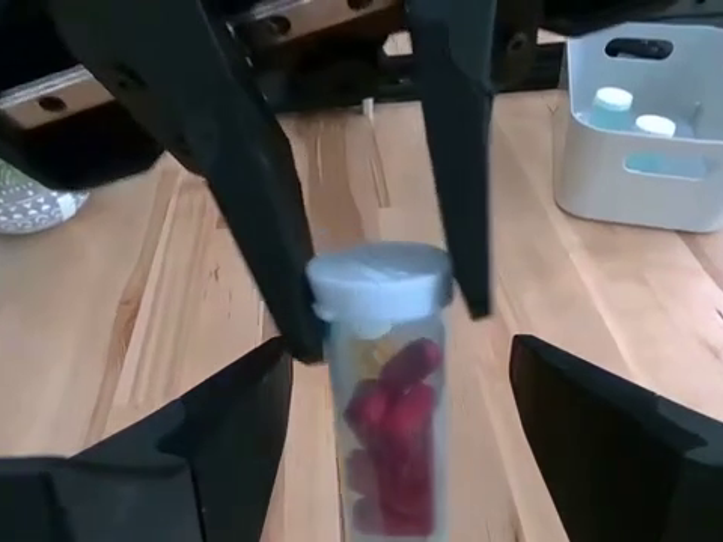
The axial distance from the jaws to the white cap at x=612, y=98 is 31.4 centimetres.
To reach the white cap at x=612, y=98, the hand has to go right.
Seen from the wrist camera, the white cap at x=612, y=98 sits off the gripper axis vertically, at 4.9 centimetres up.
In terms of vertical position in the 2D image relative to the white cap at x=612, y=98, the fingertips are further down.
